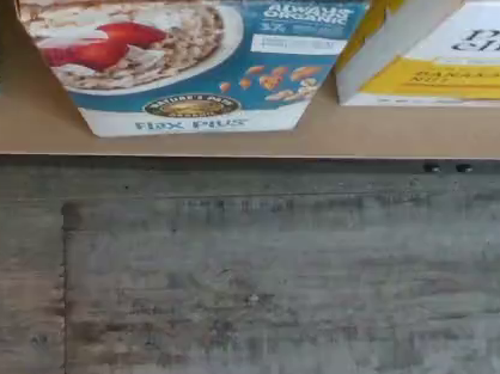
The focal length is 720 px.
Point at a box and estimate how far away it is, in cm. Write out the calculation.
Position in the image: (183, 13)
Edge pixels: (20, 15), (361, 15)
Size in pixels = 361 - 20 = 341 px
Real size ~ 12.0 cm
Depth = focal length * real size / size in pixels = 720 * 12.0 / 341 = 25.3 cm
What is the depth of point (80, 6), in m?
0.252
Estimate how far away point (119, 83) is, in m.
0.328
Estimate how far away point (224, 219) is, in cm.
52.3
